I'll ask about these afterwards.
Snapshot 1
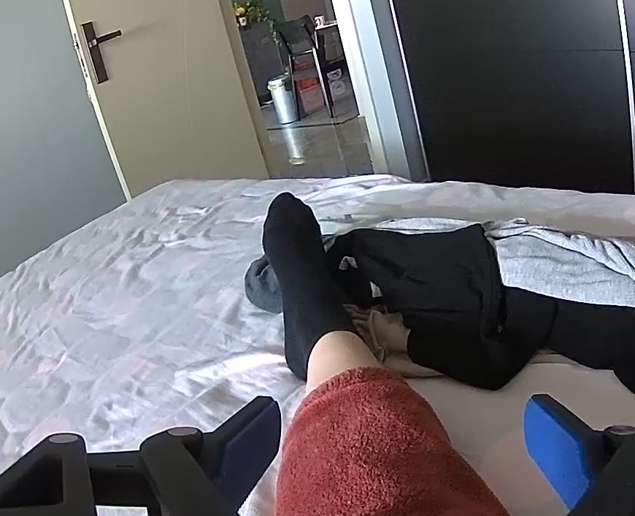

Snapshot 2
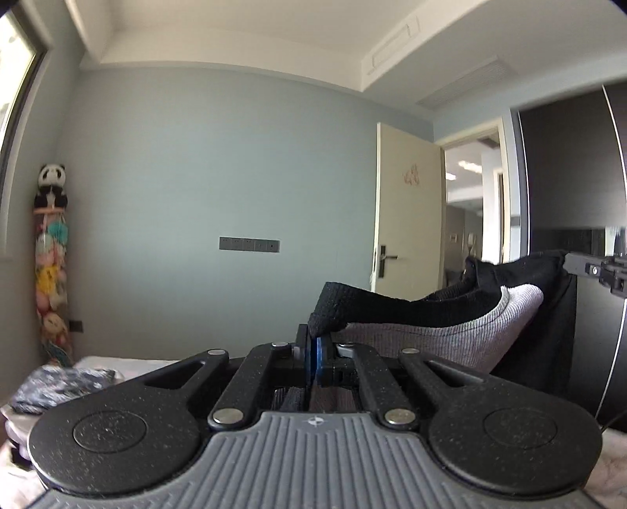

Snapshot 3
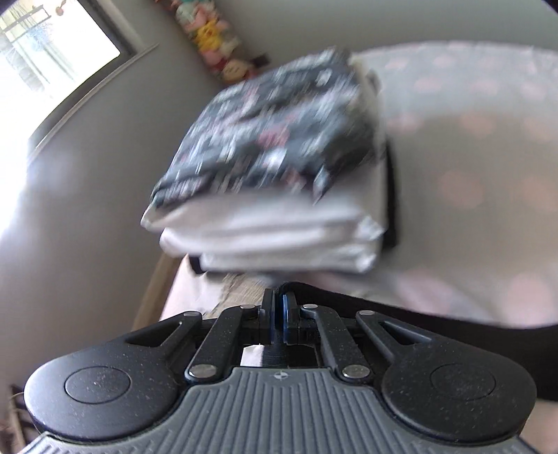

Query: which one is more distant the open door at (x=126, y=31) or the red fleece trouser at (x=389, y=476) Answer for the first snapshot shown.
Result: open door
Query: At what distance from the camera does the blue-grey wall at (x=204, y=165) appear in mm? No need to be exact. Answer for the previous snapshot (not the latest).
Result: 1878
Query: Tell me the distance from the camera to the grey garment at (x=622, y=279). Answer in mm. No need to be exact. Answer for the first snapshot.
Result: 429
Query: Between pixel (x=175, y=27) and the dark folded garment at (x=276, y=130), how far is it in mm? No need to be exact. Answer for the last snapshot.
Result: 1724
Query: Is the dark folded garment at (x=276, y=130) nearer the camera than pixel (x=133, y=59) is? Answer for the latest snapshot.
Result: yes
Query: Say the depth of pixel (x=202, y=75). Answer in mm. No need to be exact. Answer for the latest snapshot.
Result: 1445
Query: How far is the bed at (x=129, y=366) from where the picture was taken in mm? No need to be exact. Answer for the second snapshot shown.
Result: 981
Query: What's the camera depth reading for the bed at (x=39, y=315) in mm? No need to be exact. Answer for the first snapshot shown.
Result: 909
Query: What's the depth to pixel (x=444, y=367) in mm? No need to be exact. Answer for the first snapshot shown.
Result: 474
